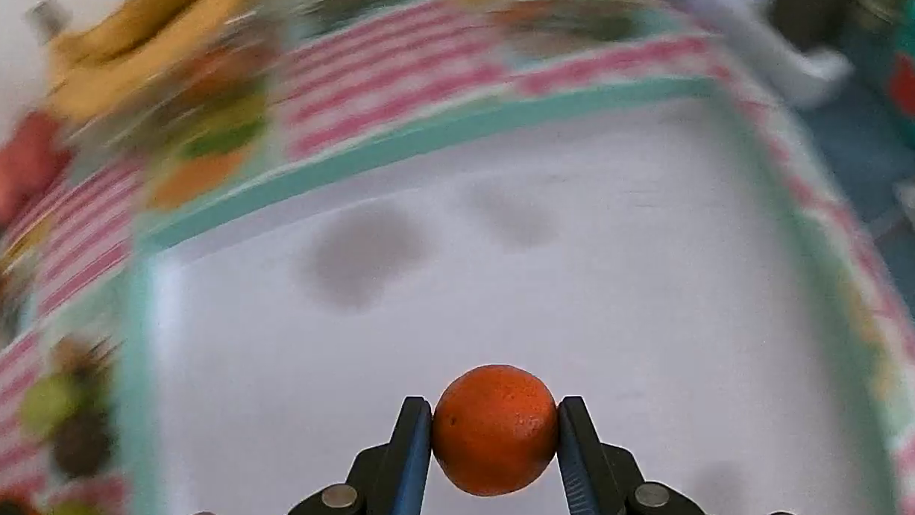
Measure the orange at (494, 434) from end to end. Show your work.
Real span ≈ 3.2 cm
Opposite edges: (494, 365), (494, 495)
Span in the image = 495 − 365 = 130 px
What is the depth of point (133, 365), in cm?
16.0
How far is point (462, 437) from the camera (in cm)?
10.0
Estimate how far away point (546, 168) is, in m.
0.201
